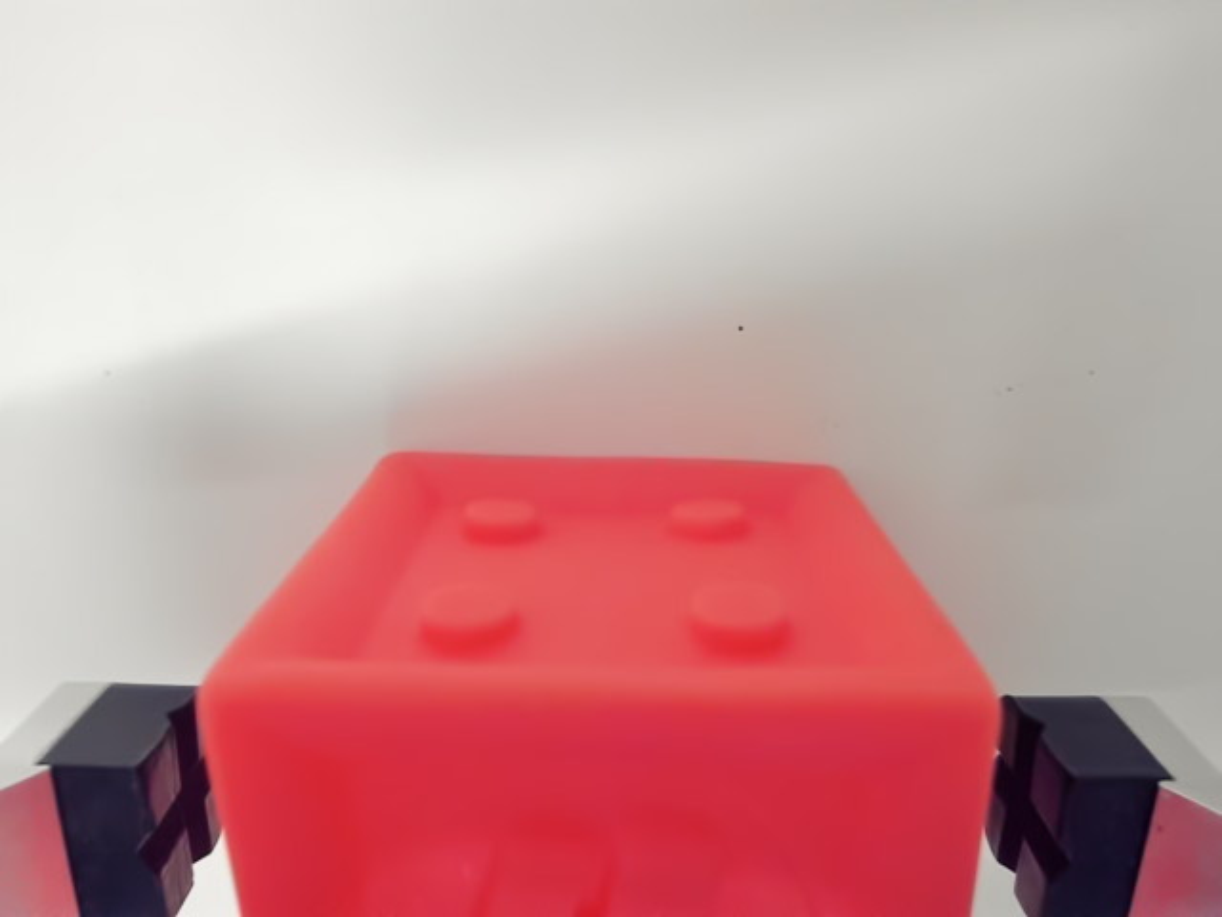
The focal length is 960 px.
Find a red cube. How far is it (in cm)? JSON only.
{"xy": [545, 686], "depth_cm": 6.7}
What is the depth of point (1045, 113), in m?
0.10
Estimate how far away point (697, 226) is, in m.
0.10
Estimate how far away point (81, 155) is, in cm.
10.3
